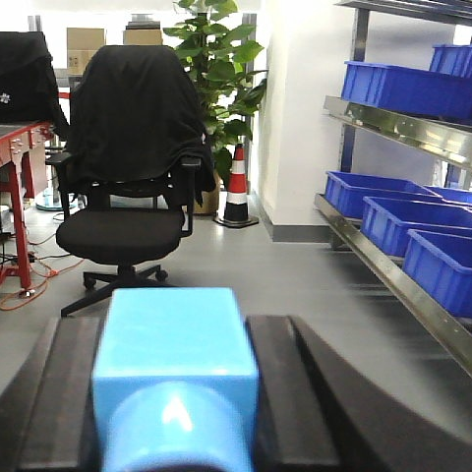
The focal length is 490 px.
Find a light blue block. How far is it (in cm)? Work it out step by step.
Position in the image: (174, 353)
Edges: (92, 380), (258, 380)
Size in the image = 258 − 92 = 166 px
True size ≈ 2.8 cm
Depth = focal length × true size / size in the image = 490 × 2.8 / 166 = 8.3 cm
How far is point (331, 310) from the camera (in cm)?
215.7
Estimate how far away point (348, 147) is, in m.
2.594
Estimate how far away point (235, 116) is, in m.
3.221
